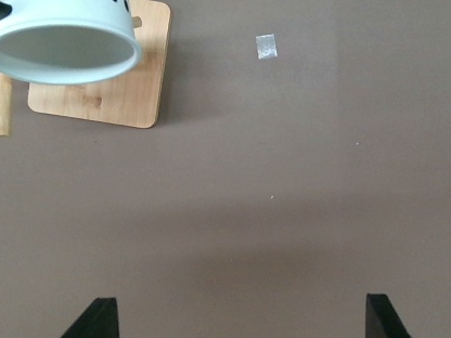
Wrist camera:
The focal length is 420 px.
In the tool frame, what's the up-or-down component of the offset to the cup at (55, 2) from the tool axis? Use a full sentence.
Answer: Aligning the fingers with the cup at (55, 2), as seen in the wrist camera, takes a vertical move of 14.0 centimetres up.
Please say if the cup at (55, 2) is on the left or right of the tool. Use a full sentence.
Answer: To reach the cup at (55, 2), the hand has to go left.
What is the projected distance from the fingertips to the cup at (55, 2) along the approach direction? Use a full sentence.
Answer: Moving straight along its axis, the tool tip reaches the level of the cup at (55, 2) after 9.4 centimetres.
